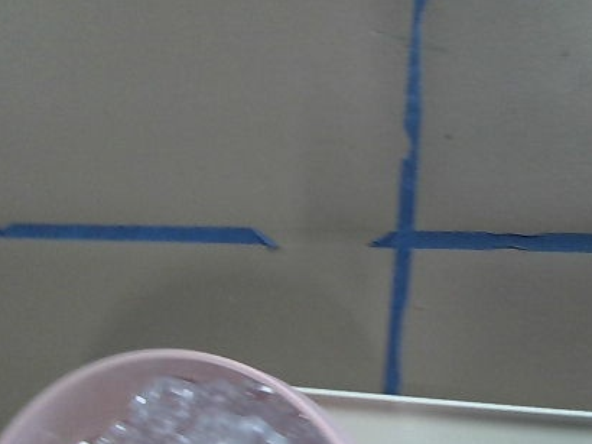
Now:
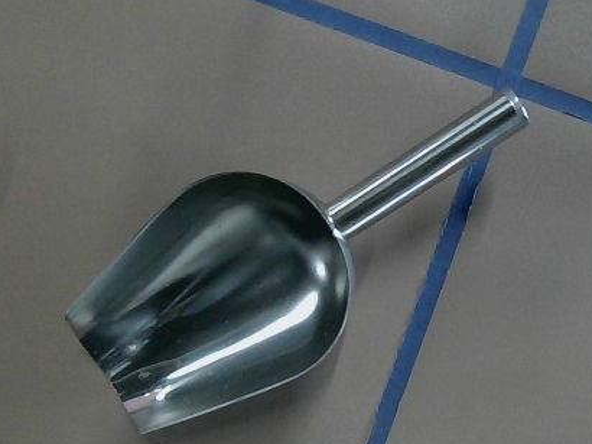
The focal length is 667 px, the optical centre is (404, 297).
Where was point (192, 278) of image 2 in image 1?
out of view
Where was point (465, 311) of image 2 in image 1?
out of view
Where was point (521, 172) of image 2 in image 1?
out of view
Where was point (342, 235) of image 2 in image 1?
out of view
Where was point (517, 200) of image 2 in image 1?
out of view
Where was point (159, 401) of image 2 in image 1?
out of view
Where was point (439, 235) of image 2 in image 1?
out of view
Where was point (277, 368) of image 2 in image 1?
out of view
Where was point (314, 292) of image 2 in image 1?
out of view
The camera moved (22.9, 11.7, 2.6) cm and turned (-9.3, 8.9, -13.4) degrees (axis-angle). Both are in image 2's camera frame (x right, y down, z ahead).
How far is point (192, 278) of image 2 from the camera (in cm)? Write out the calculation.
In image 1: out of view, so can't triangulate
Depth by eye ≈ 30.7 cm
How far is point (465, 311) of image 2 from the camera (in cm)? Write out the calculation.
In image 1: out of view, so can't triangulate
Depth by eye ≈ 33.6 cm
